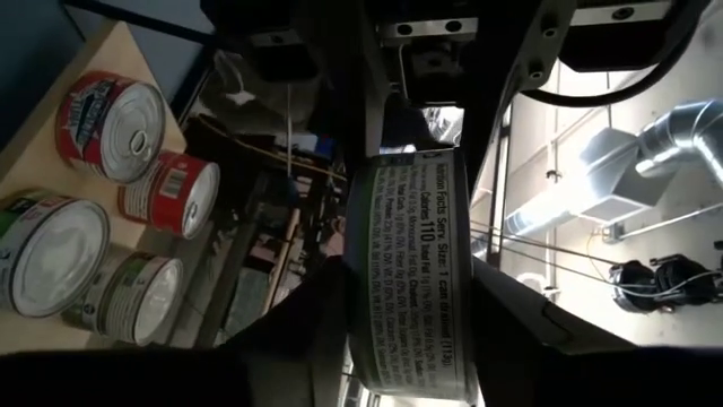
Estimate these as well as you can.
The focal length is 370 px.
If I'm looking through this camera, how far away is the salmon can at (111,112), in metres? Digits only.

0.26

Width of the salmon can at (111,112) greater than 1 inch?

Yes.

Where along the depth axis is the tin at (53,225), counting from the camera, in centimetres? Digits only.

23

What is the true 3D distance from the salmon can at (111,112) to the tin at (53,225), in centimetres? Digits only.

9

